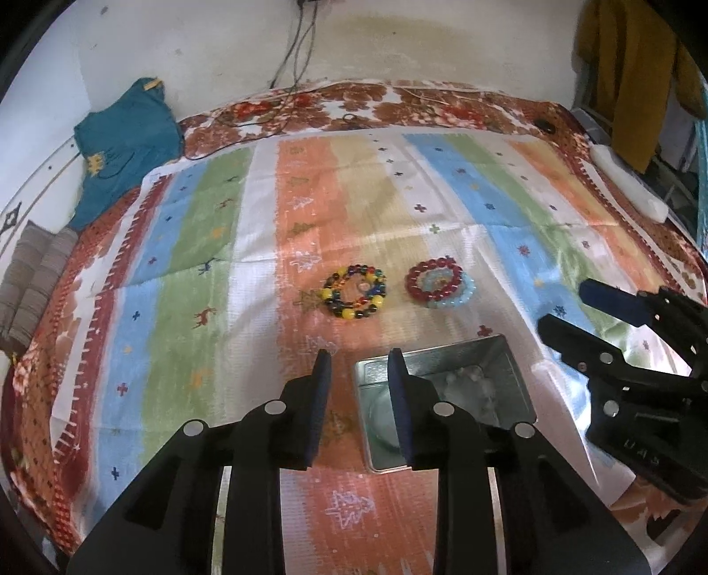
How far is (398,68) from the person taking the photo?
28.74 inches

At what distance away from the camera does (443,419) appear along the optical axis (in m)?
0.073

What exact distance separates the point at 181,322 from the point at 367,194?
353 mm

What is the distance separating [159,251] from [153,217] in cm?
14.1

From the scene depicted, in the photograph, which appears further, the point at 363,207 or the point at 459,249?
the point at 363,207

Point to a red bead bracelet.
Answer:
[436,279]

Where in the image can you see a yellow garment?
(637,80)

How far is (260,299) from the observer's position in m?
0.322

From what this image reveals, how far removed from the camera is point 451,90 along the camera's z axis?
757 millimetres

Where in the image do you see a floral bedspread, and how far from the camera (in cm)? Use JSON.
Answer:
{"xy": [398, 106], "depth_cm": 70.9}

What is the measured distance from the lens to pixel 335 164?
512 mm

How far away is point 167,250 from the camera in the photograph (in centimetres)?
37.7

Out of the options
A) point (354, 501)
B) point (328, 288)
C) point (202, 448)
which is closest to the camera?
point (202, 448)

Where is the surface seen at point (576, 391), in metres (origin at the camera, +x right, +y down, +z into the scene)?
(0.264, 0.120, 0.234)

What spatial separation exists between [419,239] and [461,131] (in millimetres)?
532

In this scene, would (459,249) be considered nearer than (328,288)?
No

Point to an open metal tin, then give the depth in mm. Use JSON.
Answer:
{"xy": [447, 354], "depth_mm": 229}

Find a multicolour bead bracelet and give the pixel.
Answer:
(356,292)

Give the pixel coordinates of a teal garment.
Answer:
[124, 151]

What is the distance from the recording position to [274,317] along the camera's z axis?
0.307 meters

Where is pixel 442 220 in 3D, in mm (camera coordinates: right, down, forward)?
(133, -113, 406)

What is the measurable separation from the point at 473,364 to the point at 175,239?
492 mm

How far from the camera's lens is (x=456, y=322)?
306 millimetres
